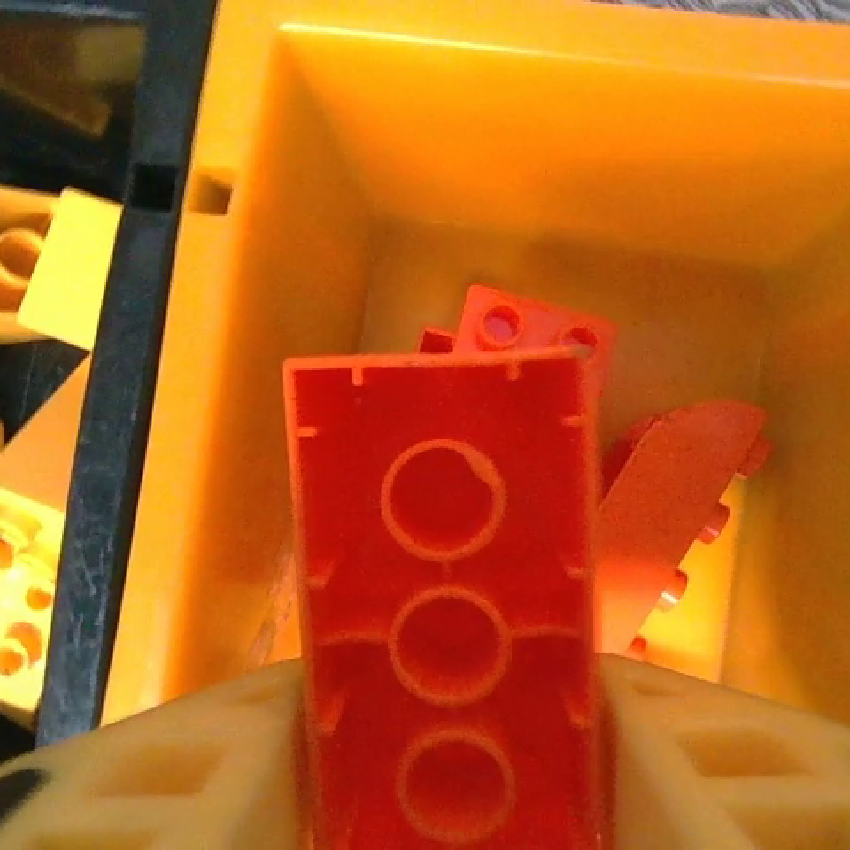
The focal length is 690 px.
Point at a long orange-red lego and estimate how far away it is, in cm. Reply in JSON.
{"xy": [441, 585], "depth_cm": 7.7}
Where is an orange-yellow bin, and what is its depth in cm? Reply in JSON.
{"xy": [218, 356], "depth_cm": 9.9}
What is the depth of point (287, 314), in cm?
12.0
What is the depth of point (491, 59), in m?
0.099
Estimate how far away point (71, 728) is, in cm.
9.9
